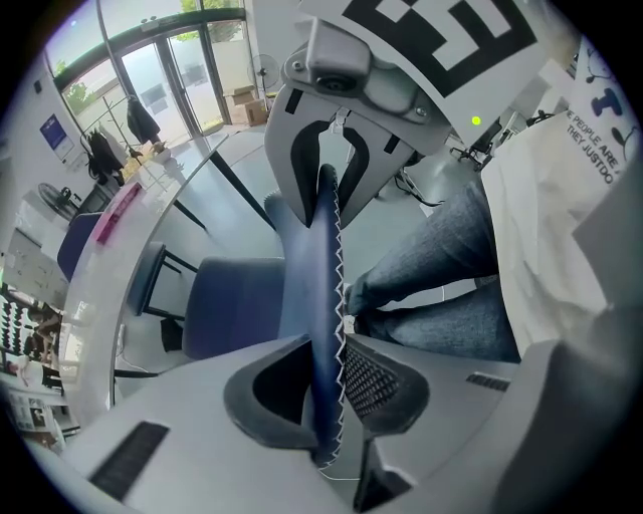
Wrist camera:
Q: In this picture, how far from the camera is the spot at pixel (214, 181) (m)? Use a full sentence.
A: The depth at the spot at pixel (214, 181) is 1.46 meters.
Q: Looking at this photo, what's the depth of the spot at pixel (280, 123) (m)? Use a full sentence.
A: Looking through the camera, the spot at pixel (280, 123) is about 0.08 meters away.
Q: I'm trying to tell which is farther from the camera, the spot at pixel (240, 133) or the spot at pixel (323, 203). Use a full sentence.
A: Between the spot at pixel (240, 133) and the spot at pixel (323, 203), the more distant from the lens is the spot at pixel (240, 133).
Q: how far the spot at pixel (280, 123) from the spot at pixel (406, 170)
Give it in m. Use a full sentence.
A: In the real scene, the spot at pixel (280, 123) and the spot at pixel (406, 170) are separated by 2.01 meters, point to point.
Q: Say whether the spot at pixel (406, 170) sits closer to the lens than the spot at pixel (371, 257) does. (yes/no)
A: no
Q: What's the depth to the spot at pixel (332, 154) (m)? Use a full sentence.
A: The camera sees the spot at pixel (332, 154) at a depth of 1.61 meters.
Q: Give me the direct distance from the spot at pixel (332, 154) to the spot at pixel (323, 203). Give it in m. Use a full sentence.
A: The distance of the spot at pixel (332, 154) from the spot at pixel (323, 203) is about 1.94 meters.
